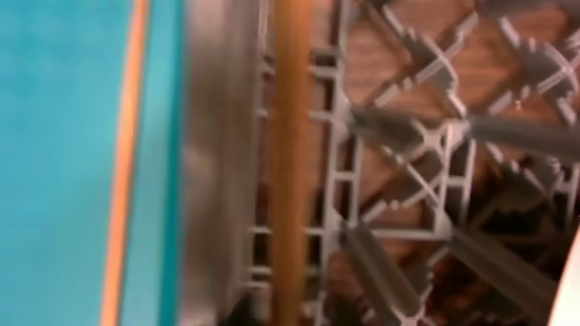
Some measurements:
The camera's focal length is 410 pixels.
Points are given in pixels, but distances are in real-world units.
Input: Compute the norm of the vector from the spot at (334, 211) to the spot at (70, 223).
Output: Somewhere around 4.9 inches.
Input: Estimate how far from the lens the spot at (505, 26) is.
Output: Approximately 7.0 inches.
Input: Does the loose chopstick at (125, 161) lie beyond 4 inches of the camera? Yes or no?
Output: Yes
